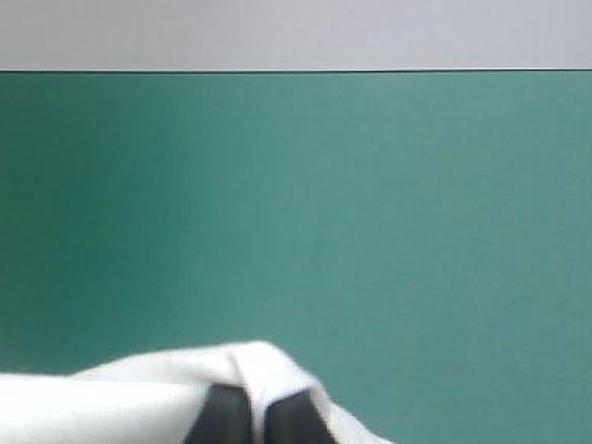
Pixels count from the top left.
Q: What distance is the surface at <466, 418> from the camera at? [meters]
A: Its depth is about 0.499m.
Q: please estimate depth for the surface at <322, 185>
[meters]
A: Close to 0.599m.
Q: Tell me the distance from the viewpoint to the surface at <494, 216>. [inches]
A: Its depth is about 22.8in.
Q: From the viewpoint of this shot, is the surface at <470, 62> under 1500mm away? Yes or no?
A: yes
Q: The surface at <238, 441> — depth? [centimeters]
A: That's 9.6cm.
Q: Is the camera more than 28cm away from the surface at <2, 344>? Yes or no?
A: yes
